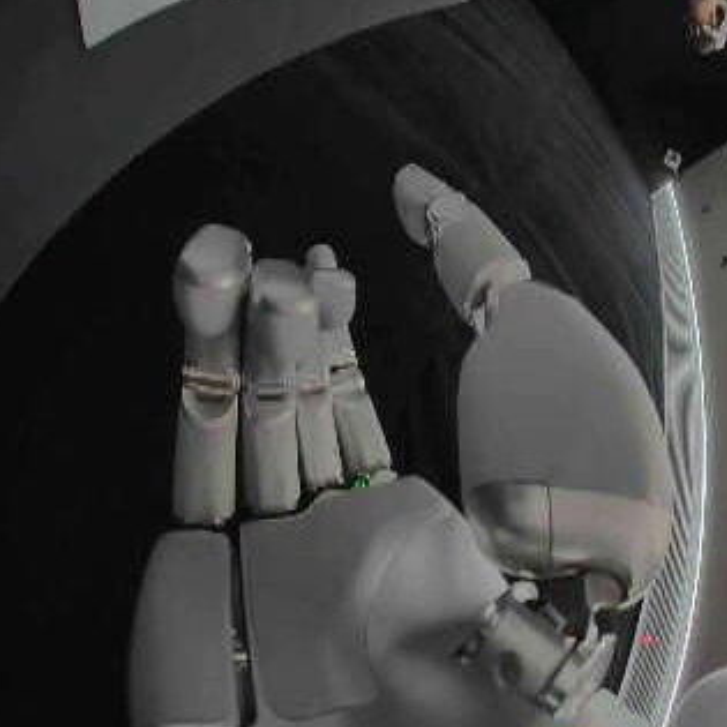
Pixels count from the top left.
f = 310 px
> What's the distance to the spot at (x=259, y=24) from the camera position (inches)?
8.1 in
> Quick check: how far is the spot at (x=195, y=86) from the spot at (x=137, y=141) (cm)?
6.4 cm
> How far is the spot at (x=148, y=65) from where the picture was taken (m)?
0.152 m
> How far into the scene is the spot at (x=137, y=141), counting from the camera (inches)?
7.8 in
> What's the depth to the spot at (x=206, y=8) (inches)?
5.9 in
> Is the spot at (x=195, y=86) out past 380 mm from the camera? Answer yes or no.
no
